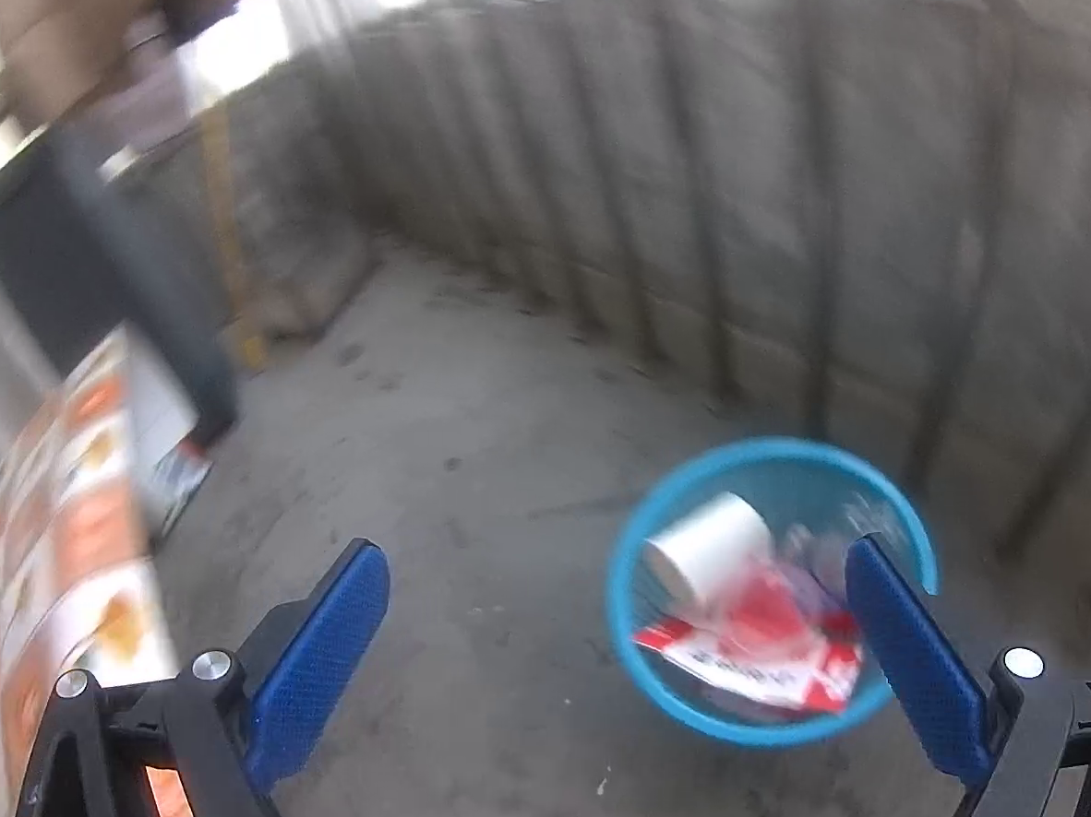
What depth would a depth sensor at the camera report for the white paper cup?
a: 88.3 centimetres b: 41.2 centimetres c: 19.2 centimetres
b
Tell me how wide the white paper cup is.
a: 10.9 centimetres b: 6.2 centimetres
b
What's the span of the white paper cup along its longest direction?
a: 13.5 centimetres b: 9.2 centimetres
b
